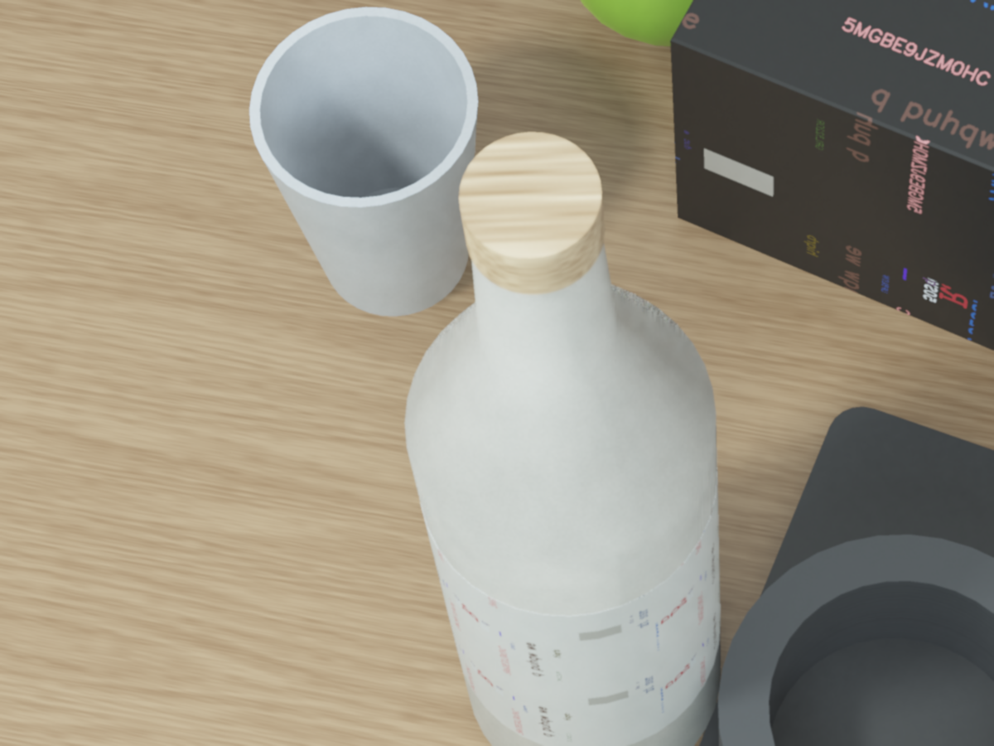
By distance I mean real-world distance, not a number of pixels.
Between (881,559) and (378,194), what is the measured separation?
217 mm

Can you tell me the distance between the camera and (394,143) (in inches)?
37.85

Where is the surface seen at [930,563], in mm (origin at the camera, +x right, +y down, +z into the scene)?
(123, 54, 867)

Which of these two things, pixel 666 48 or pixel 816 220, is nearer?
pixel 816 220

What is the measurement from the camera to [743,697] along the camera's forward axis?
85.4 centimetres

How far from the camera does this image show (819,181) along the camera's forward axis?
90.6cm

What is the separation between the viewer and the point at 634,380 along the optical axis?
70.3 centimetres

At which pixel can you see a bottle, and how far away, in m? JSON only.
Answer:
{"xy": [567, 474], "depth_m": 0.708}

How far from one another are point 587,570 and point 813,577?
15.2 cm

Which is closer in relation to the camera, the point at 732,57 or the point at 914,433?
the point at 732,57

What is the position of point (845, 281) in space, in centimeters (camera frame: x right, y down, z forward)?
(10.9, -2.9, 95.5)

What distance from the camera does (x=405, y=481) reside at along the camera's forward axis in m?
0.94

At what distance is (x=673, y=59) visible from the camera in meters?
0.88

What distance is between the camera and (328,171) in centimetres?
95.9

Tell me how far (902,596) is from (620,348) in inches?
8.35

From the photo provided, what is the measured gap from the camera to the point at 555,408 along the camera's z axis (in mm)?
694

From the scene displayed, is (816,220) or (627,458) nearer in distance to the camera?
(627,458)
